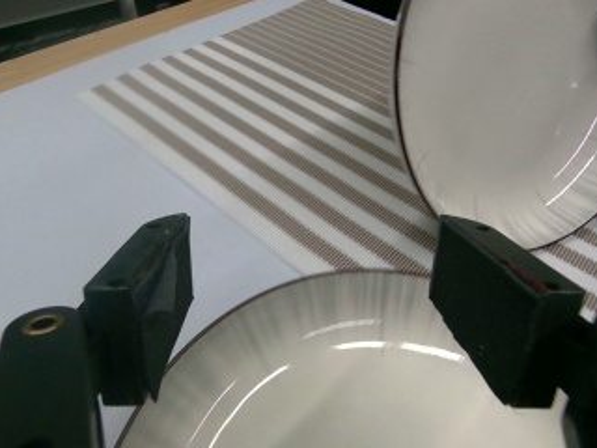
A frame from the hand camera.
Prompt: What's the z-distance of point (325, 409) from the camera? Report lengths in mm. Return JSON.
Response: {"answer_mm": 158}

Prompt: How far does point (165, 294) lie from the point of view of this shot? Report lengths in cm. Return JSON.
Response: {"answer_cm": 8.1}

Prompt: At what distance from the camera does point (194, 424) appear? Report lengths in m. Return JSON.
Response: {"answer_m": 0.137}

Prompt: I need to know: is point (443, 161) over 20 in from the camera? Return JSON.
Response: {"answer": false}

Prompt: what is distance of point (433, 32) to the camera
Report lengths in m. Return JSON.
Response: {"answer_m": 0.189}

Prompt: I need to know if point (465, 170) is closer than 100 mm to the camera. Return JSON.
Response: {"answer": false}

